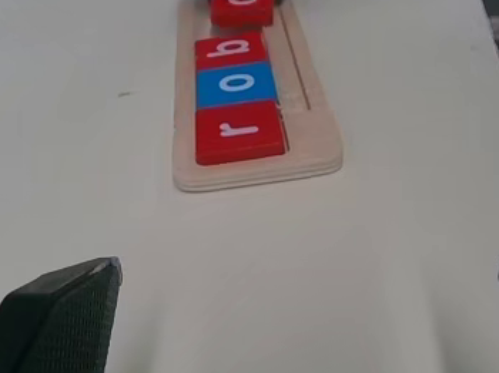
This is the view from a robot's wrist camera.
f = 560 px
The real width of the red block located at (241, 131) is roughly 3.3 centimetres.
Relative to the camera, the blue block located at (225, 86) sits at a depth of 23.8 centimetres.
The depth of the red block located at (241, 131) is 21.5 centimetres.
